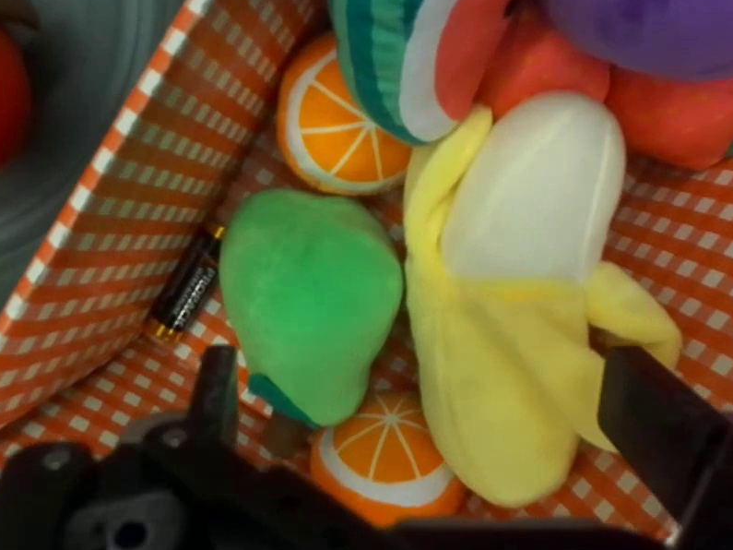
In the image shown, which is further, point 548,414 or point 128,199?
point 548,414

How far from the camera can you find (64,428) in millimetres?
206

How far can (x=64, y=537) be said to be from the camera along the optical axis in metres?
0.09

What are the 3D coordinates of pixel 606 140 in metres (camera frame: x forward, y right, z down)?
(0.192, 0.064, -0.036)

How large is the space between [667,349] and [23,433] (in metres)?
0.19

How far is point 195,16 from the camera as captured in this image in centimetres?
15.2

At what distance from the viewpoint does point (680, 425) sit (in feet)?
0.44

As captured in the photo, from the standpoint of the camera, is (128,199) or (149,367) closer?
(128,199)

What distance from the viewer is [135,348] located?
255 millimetres

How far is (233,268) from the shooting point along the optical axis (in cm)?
21.3

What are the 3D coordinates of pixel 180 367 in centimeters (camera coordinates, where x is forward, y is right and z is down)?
(26.0, -7.4, 3.7)

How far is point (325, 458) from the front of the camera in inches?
9.32

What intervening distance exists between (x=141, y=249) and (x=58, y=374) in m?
0.05

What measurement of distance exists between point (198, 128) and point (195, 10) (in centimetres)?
4.2

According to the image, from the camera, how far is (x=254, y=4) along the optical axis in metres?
0.17

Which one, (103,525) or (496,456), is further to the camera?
(496,456)

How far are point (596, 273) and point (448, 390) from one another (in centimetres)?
5.4

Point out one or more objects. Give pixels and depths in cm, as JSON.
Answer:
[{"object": "green pear", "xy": [310, 307], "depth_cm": 20.4}, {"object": "battery", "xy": [189, 283], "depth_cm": 24.6}, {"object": "peeled yellow banana", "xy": [504, 391], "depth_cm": 19.6}]
